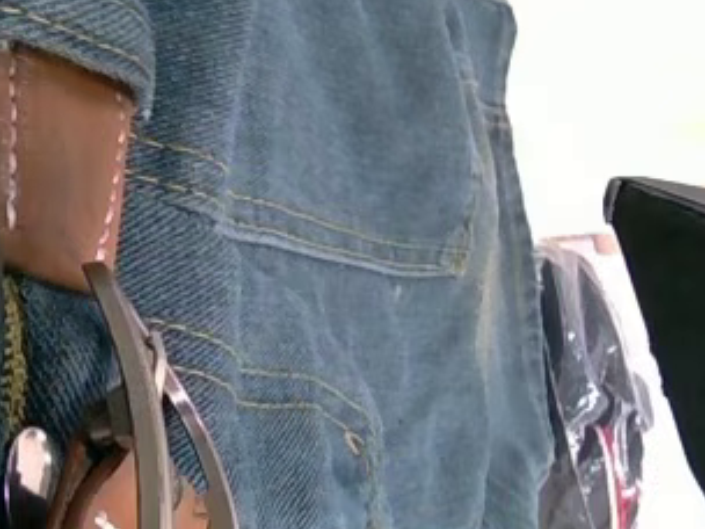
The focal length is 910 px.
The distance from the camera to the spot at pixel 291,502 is 17.9cm.
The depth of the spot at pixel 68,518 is 9.5cm.
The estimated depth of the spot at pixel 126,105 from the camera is 11.2cm.
